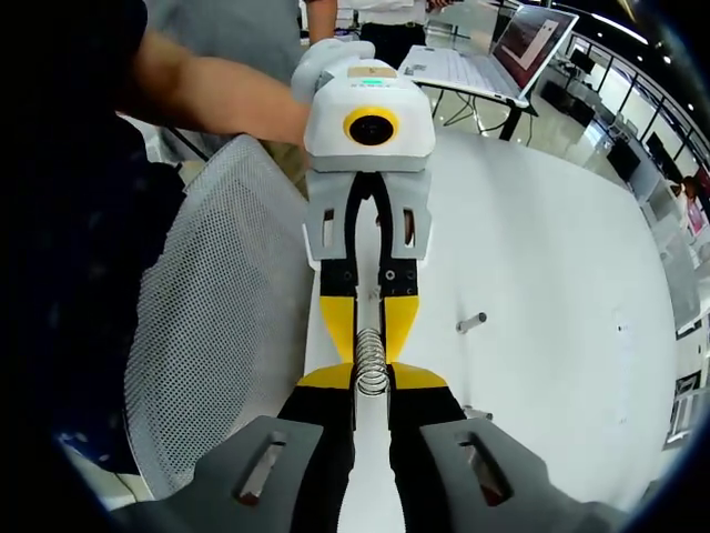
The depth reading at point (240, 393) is 203 millimeters.
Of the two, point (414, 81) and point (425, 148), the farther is point (414, 81).
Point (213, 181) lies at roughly 185 millimeters from the camera.
